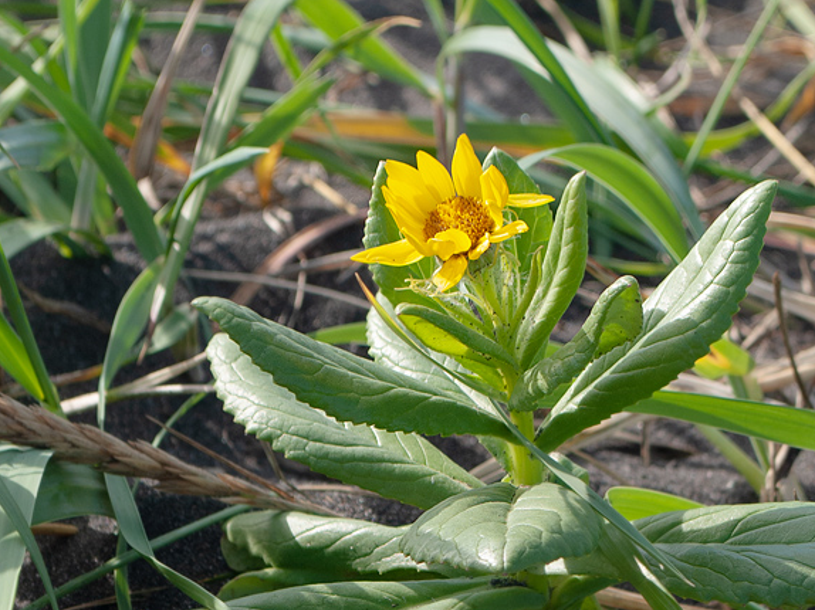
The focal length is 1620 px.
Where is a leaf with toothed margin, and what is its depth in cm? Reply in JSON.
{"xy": [354, 380], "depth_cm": 36.5}
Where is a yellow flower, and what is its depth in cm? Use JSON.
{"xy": [447, 212], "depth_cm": 36.0}
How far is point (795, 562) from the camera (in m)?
0.37
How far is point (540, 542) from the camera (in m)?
0.33
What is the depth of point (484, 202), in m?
0.36
